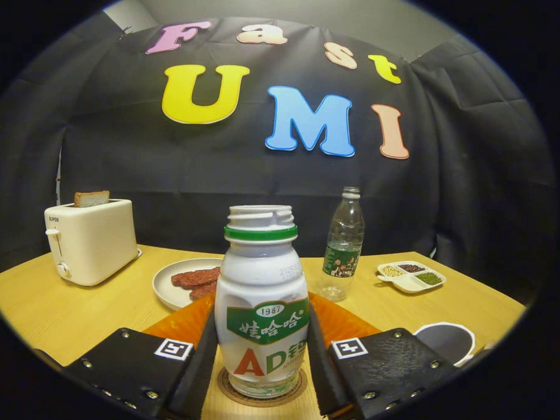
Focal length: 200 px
the spot at (367, 198) observed depth: 781 millimetres
the spot at (162, 135) to the spot at (390, 143) dist: 928 millimetres
farther one between the spot at (162, 135) and the spot at (390, 143): the spot at (390, 143)
camera depth of the spot at (393, 316): 248 millimetres
